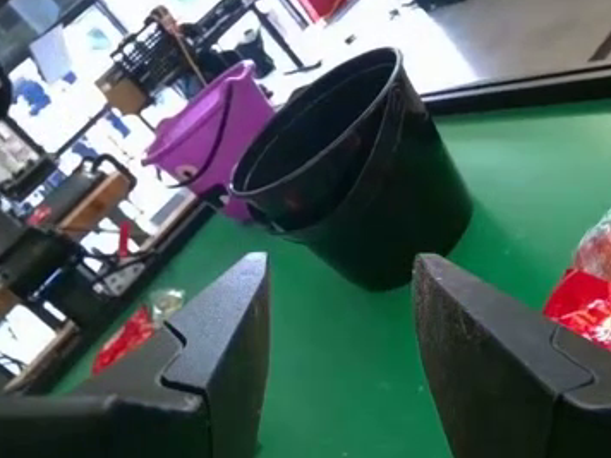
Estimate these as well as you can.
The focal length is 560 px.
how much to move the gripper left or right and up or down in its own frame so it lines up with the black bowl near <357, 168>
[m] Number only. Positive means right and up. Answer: 0.020, -0.046
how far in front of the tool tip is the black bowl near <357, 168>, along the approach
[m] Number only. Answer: 0.211
